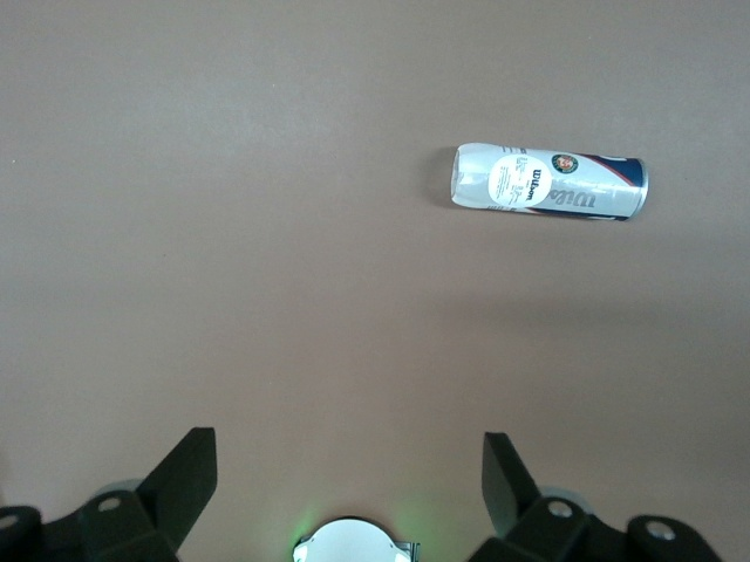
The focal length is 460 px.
Is the breadth of the can seen at (498, 178) smaller than 9.2 centimetres? yep
What's your best estimate of how long the can seen at (498, 178) is? 22.3 centimetres
Tell me the distance from the viewpoint to the can seen at (498, 178). 50.8 centimetres
